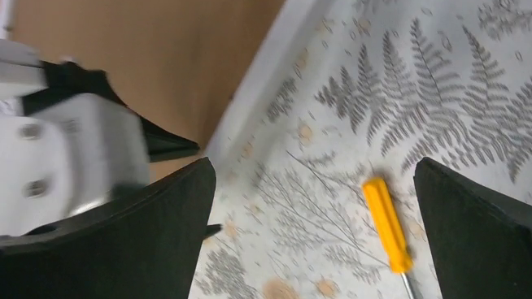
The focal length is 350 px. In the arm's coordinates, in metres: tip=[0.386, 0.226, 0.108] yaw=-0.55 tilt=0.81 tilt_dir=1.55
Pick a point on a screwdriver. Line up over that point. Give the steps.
Screwdriver: at (376, 191)
Spot straight below the gripper: (386, 121)
Gap right in the picture ~ -0.001 m
Gap up in the picture ~ -0.045 m
Picture right, in the arm's axes = (cos(yaw), sin(yaw)) = (cos(-0.55), sin(-0.55)) = (0.853, -0.523)
Picture up, in the arm's axes = (-sin(yaw), cos(yaw)) = (0.523, 0.853)
Move = gap right * picture right + gap up * picture up = -0.001 * (0.853, -0.523) + (-0.045) * (0.523, 0.853) = (-0.024, -0.038) m
Target = tip + move = (0.386, 0.226) + (-0.024, -0.038) = (0.362, 0.188) m
Distance to move = sqrt((-0.024)**2 + (-0.038)**2) = 0.045 m
Lined up already (within 0.02 m)? 0.045 >= 0.02, so no
